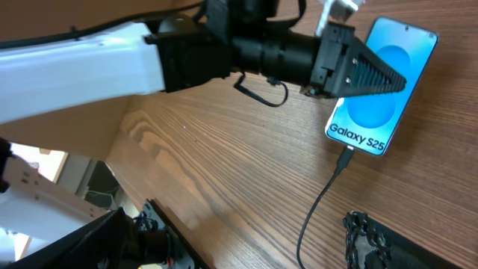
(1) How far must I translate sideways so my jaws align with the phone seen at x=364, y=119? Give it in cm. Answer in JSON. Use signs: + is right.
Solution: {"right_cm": 14.4}
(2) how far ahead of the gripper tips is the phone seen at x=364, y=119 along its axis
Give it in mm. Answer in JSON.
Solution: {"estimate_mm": 186}
